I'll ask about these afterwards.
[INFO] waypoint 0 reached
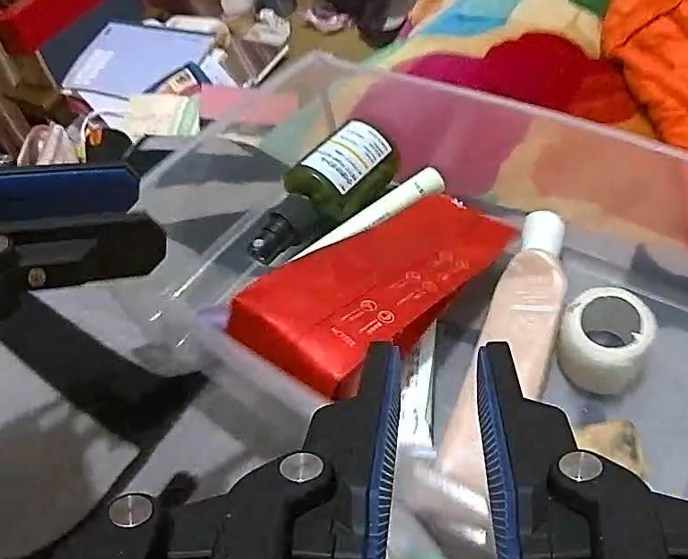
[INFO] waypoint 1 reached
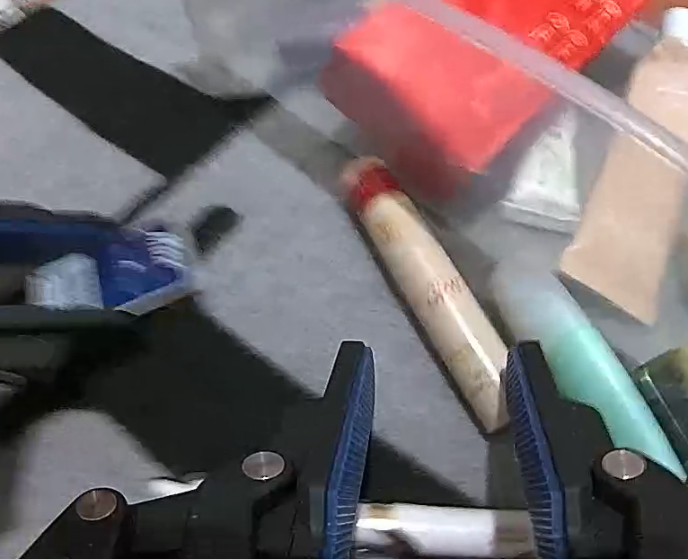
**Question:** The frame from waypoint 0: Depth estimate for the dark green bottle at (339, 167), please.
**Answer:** 272 mm

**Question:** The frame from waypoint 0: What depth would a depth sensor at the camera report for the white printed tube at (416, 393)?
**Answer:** 212 mm

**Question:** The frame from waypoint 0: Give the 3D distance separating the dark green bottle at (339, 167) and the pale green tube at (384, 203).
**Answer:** 30 mm

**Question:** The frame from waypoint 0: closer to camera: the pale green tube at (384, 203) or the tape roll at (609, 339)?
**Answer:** the tape roll

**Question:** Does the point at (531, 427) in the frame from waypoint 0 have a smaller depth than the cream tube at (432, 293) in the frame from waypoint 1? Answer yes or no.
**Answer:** yes

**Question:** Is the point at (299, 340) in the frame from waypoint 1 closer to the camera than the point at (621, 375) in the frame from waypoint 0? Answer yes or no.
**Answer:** yes

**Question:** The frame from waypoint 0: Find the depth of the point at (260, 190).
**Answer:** 293 mm

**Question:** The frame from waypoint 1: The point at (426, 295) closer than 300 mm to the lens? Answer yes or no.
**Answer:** yes

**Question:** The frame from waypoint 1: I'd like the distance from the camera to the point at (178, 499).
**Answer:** 82 mm

